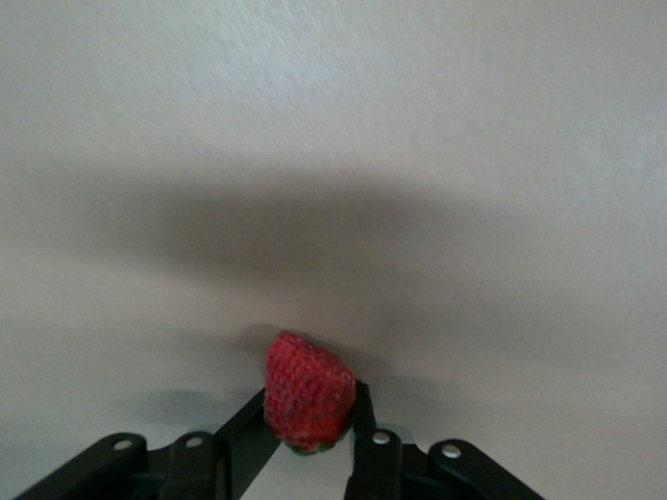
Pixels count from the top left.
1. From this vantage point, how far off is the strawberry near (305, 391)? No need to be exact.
0.13 m
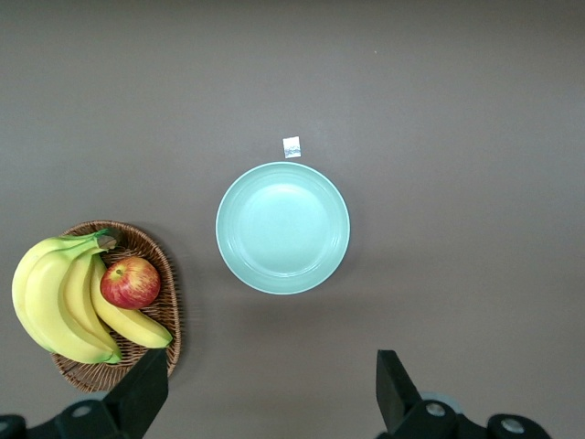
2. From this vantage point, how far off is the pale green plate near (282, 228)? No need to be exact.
0.54 m
